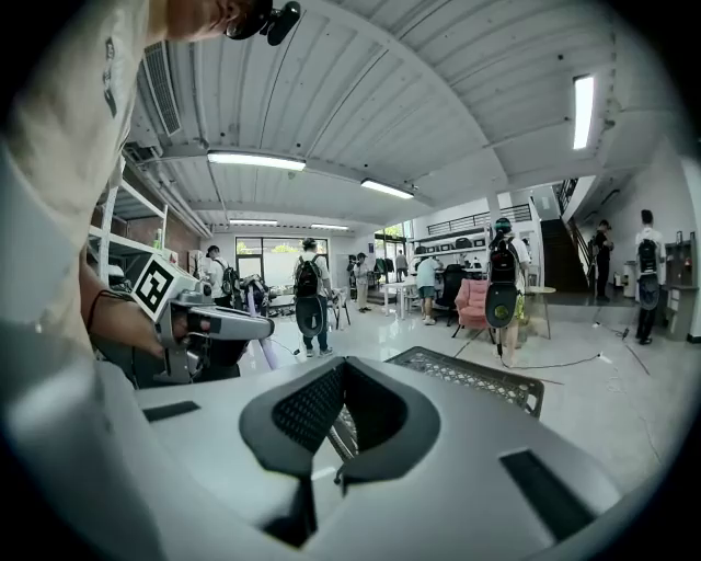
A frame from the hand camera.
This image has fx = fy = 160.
Operator: What's the camera's distance to the point at column 289, row 212?
Robot: About 3.94 meters
Operator: How far are the point at column 340, row 265 and the point at column 289, row 212 from each other?
Robot: About 2.28 meters
Operator: What's the depth to the point at column 369, row 207?
Robot: About 4.34 meters
Operator: Where along the depth axis is the point at column 228, row 141, counting from the camera?
Robot: About 1.50 meters
Operator: Compute the depth of the point at column 299, row 142 in camera coordinates.
Robot: About 1.84 meters
Operator: Say the depth of the point at column 340, row 265.
Robot: About 5.37 meters
